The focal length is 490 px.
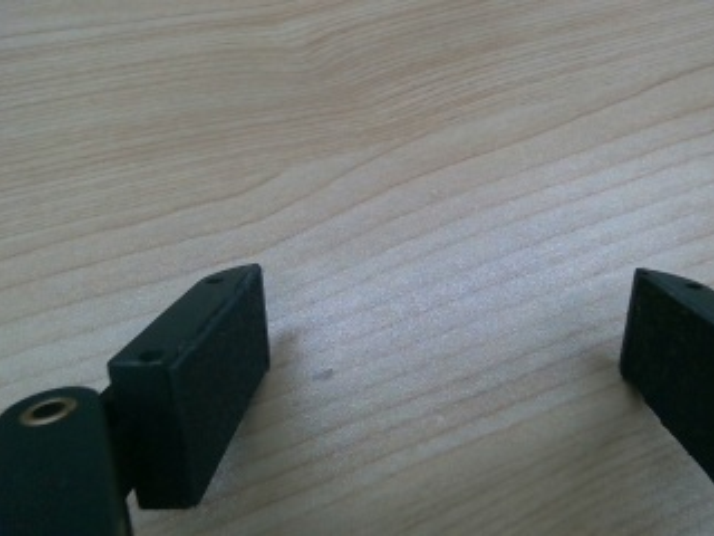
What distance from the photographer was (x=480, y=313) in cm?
11.3

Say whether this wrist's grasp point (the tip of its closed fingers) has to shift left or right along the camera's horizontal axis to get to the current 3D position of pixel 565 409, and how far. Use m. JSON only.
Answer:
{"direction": "right", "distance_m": 0.026}

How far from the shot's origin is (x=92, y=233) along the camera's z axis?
5.11 inches

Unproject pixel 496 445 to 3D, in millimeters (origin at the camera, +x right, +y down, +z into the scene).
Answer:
(30, 38, 101)

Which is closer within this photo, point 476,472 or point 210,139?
point 476,472

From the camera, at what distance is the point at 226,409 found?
0.254 ft

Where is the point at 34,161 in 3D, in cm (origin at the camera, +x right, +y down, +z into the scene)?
(-8.9, -2.9, 14.1)

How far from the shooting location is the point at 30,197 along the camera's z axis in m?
0.136

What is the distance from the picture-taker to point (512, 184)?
0.128m

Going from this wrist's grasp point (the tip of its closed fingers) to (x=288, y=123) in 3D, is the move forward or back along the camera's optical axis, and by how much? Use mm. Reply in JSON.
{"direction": "forward", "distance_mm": 30}

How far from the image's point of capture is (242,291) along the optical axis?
0.083m

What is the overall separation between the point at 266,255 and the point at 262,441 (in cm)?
4.4

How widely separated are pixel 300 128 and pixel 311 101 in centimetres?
1.1

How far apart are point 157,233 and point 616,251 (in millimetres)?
117

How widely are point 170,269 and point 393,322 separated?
57mm

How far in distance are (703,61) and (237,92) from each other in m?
0.146

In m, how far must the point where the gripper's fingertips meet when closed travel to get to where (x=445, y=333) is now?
0.008

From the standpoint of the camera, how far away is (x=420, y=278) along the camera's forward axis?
11.8cm

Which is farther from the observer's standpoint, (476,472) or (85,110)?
(85,110)

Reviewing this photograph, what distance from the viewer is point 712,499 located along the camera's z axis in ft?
0.301

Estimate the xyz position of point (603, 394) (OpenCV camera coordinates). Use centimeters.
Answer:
(5.5, 2.8, 10.3)

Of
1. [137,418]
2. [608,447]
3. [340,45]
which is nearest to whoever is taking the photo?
[137,418]

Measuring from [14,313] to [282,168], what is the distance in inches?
2.87

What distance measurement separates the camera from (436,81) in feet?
0.480

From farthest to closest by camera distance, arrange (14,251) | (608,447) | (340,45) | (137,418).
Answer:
1. (340,45)
2. (14,251)
3. (608,447)
4. (137,418)

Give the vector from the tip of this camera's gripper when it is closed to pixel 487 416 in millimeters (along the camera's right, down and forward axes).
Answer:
(9, 25, -9)
